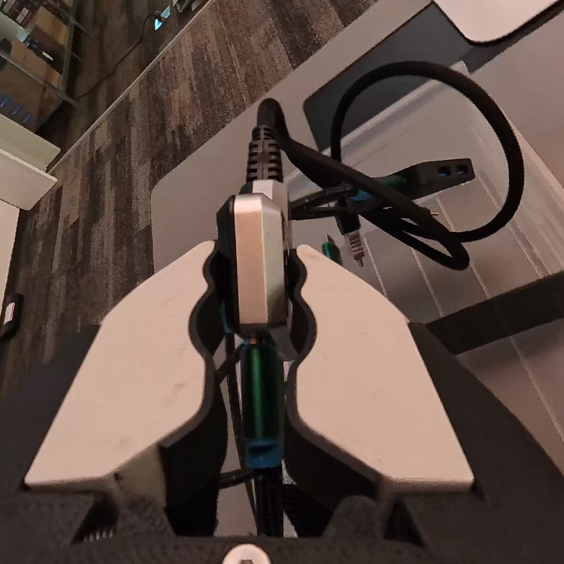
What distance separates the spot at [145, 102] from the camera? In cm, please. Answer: 254 centimetres.
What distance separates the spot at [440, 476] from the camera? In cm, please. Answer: 7 centimetres.
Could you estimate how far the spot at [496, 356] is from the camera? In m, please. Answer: 0.30 metres.
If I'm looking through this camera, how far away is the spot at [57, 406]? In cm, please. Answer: 7 centimetres.
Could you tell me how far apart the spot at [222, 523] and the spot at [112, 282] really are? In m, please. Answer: 1.85 metres.
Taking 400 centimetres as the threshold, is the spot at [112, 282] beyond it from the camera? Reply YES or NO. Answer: NO.
